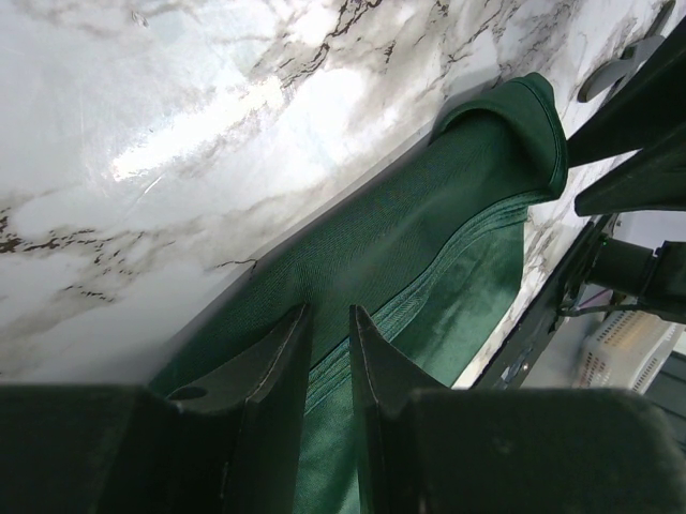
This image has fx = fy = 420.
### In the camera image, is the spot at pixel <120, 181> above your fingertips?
Yes.

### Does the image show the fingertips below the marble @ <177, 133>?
Yes.

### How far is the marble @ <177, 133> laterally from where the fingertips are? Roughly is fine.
Left: 3 cm.

